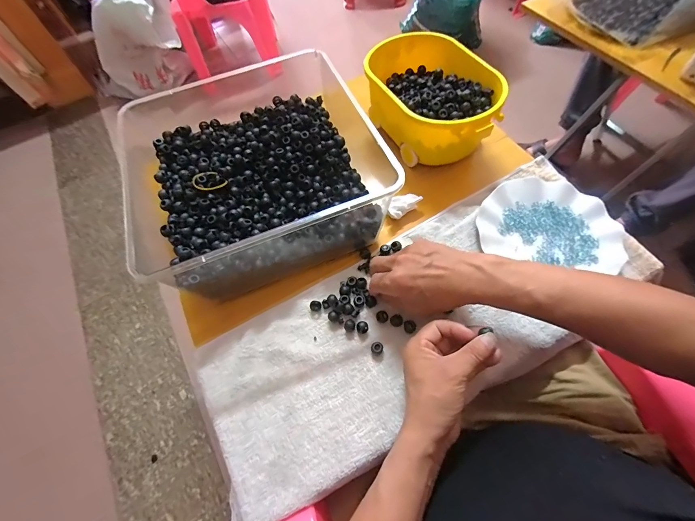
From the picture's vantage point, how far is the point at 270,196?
0.47 metres

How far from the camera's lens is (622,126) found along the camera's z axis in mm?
1156

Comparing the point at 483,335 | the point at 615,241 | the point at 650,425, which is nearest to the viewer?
the point at 483,335

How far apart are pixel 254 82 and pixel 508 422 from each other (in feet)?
5.71

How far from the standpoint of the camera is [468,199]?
485mm

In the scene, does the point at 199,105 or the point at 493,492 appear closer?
the point at 493,492

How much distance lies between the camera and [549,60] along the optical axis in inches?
60.60

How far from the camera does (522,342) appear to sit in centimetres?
39.2

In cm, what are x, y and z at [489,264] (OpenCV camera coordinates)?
(15.2, 0.4, 34.1)

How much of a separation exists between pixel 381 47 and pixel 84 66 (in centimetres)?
188.6

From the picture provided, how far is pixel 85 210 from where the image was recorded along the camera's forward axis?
126.1 cm

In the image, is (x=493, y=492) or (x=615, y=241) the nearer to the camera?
(x=493, y=492)

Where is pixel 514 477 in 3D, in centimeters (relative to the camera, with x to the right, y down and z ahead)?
(19.5, 25.4, 37.2)

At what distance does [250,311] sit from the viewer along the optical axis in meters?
0.45

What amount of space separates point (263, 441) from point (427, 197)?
0.48 m

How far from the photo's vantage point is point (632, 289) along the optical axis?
0.30m

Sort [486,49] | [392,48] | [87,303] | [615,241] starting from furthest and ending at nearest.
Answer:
[486,49] → [87,303] → [392,48] → [615,241]

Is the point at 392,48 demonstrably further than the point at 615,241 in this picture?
Yes

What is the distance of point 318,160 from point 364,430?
371mm

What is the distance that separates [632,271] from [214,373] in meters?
0.56

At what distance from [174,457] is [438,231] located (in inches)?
32.83

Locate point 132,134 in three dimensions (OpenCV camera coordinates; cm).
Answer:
(-94.9, -55.4, 140.2)

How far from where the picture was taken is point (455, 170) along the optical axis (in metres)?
0.58
